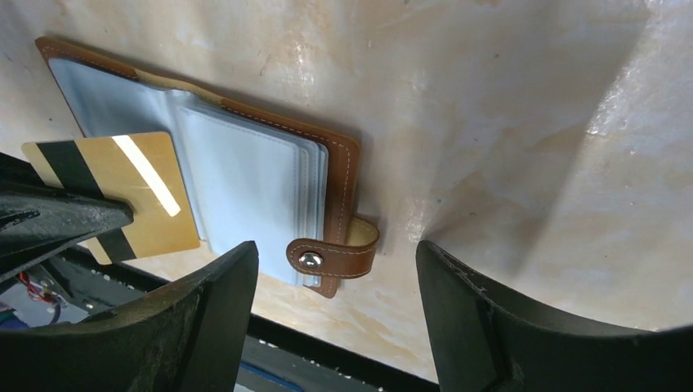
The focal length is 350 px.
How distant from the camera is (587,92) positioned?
0.09 meters

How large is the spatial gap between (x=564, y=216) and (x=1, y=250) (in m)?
0.23

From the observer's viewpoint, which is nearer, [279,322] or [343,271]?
[343,271]

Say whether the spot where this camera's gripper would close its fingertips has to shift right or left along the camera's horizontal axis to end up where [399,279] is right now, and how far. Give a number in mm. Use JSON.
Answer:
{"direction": "right", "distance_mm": 29}

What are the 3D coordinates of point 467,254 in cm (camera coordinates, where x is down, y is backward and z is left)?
(2.3, -14.3, -4.9)

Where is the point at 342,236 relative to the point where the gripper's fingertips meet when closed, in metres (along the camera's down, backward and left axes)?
(-0.004, -0.003, -0.002)

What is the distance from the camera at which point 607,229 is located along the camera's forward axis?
112 millimetres

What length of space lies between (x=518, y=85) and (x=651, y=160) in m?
0.04

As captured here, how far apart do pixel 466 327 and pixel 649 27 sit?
0.269ft

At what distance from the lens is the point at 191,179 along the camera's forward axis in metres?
0.17

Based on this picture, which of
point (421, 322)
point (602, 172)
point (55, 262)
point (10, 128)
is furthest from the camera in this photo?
point (55, 262)

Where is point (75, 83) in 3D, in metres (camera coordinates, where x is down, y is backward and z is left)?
(-0.052, -0.159, 0.124)

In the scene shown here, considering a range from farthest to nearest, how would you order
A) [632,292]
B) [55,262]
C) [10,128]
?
[55,262] > [10,128] > [632,292]

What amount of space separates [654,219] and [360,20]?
0.347ft

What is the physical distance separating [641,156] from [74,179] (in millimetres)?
211

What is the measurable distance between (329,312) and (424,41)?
0.547ft

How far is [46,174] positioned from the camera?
0.15 m

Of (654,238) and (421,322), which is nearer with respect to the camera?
(654,238)

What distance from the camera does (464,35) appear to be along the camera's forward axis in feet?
0.31

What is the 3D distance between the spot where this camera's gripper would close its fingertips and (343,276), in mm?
13

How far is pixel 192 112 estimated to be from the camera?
0.14 m

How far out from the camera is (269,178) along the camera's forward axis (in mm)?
145

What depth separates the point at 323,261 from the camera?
144 mm

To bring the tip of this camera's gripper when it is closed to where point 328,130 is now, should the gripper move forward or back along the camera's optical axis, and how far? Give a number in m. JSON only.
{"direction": "back", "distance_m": 0.020}

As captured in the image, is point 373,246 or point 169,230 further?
point 169,230

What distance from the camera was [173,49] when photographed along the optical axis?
0.14 metres

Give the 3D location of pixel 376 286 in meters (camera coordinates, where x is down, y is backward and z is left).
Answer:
(0.045, -0.181, -0.015)
